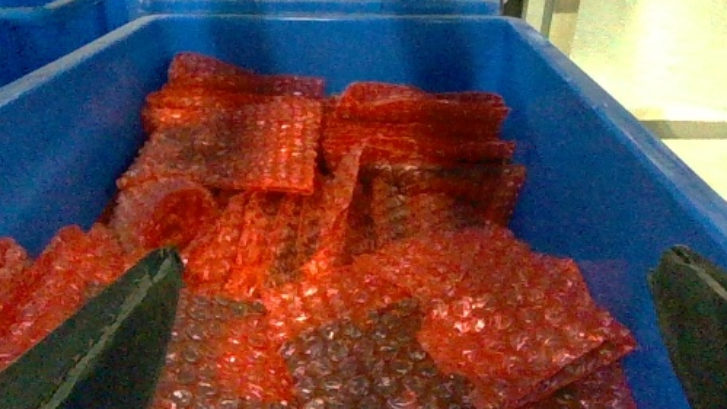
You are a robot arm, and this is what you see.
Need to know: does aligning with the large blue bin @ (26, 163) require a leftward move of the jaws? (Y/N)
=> Y
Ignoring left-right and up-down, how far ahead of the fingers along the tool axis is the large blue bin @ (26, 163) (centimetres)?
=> The large blue bin @ (26, 163) is 20.0 centimetres ahead.
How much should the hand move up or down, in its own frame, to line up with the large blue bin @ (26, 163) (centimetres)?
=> For the arm to point straight at the large blue bin @ (26, 163), its up/down shift in gripper coordinates is 11.4 centimetres down.
